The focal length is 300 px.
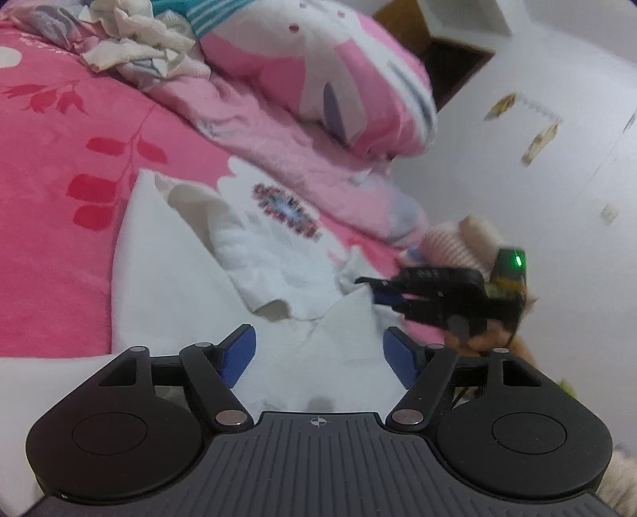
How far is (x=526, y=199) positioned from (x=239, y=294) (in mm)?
1679

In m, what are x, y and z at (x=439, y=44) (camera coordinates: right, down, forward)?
(1.116, -2.013, 2.047)

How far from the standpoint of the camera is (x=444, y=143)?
1796mm

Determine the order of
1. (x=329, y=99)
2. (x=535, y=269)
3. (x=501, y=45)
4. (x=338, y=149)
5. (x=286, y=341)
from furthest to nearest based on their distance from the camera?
(x=501, y=45) → (x=535, y=269) → (x=338, y=149) → (x=329, y=99) → (x=286, y=341)

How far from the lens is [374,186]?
2.489ft

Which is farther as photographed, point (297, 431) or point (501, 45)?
point (501, 45)

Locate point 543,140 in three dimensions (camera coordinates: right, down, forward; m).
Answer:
(1.338, -0.720, 1.290)

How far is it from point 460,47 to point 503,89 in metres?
0.727

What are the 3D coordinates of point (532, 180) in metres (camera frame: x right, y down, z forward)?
(1.199, -0.455, 1.315)

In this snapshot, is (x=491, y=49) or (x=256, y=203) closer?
(x=256, y=203)

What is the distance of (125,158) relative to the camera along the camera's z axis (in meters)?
0.254

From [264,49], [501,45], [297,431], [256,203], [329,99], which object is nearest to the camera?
[297,431]

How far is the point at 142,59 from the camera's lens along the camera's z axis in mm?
368

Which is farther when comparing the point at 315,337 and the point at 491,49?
the point at 491,49

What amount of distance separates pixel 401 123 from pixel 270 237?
21.23 inches

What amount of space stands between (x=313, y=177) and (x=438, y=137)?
5.558 ft

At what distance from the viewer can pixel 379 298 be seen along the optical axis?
1.078 feet

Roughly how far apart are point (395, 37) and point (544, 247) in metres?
2.037

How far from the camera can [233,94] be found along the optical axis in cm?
51.2

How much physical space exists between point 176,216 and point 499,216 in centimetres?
166.2

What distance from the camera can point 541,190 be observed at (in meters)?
1.268

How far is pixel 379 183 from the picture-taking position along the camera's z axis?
77.7 centimetres

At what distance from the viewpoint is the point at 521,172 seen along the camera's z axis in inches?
54.01
